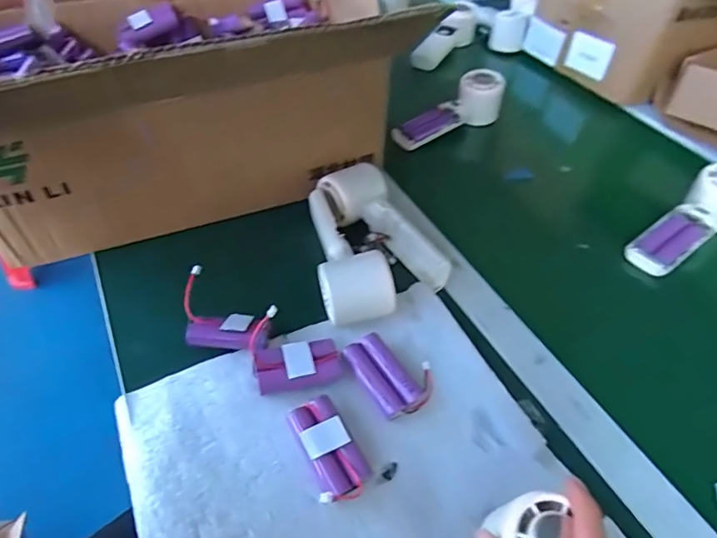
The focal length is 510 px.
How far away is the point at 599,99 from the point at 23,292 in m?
1.46

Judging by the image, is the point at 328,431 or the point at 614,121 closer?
the point at 328,431

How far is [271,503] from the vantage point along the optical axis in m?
0.34

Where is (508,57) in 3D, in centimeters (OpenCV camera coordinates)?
(25.9, -36.9, 90.2)

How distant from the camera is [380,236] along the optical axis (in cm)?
51.8

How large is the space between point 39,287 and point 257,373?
127.5cm

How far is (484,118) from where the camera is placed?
27.84 inches

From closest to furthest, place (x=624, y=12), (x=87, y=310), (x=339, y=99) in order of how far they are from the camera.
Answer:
(x=339, y=99) → (x=624, y=12) → (x=87, y=310)

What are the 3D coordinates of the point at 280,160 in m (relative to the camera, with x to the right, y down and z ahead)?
(-0.079, -0.109, 0.506)

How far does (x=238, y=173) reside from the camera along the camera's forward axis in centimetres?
49.6

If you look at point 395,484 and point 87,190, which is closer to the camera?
point 395,484

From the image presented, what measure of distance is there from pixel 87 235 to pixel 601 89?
71.7cm

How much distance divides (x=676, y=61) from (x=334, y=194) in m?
0.53

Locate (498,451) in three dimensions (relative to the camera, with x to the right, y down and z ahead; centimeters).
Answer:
(10.1, 13.3, 37.8)

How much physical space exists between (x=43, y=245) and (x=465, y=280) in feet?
1.31

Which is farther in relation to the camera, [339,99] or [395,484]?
[339,99]

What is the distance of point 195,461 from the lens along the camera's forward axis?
13.84 inches

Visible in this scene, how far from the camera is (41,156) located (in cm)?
39.5

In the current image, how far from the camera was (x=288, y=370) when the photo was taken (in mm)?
383

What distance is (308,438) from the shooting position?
350 millimetres

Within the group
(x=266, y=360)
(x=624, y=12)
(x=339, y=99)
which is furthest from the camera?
(x=624, y=12)

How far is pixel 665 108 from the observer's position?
714 millimetres

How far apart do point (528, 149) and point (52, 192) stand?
0.72m
